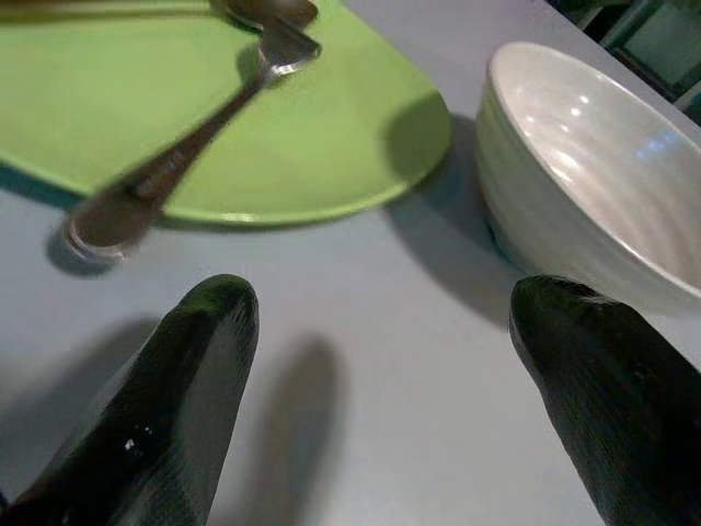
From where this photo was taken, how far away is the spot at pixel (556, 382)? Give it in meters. 0.083 meters.
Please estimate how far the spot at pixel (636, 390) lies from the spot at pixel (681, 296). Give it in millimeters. About 90 millimeters apart.
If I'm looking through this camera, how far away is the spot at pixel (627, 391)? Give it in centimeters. It's roughly 6.3 centimeters from the lens.
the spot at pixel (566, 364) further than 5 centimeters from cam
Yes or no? yes
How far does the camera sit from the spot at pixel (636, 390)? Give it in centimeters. Depth: 6.2 centimeters.
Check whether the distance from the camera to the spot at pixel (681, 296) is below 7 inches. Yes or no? yes
